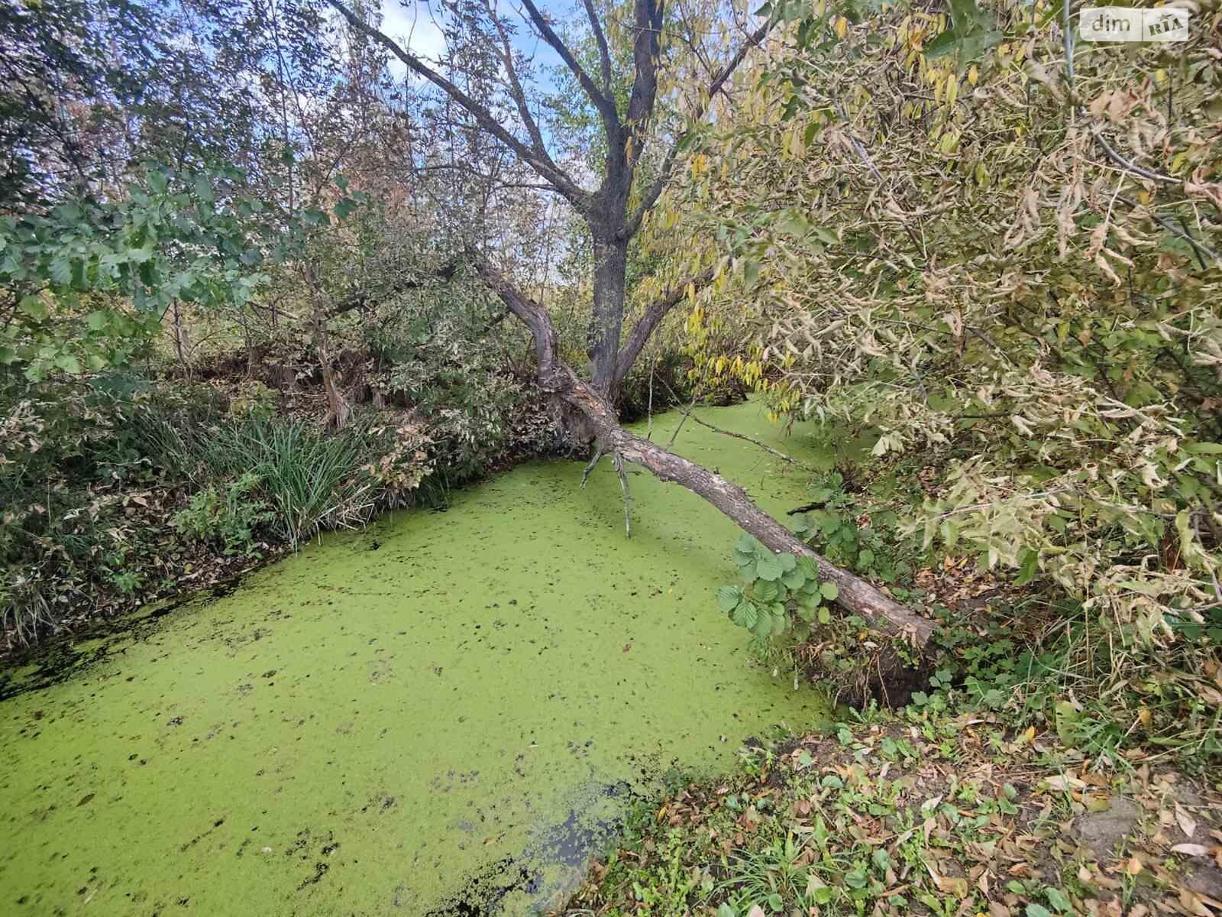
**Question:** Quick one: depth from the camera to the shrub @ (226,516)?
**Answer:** Approximately 3.29 m.

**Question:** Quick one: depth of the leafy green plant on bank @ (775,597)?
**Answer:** Approximately 2.51 m.

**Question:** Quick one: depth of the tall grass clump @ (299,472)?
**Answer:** Approximately 3.54 m.

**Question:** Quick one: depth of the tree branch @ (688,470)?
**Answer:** Approximately 3.60 m.

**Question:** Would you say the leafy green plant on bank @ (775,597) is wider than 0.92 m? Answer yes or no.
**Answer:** No.

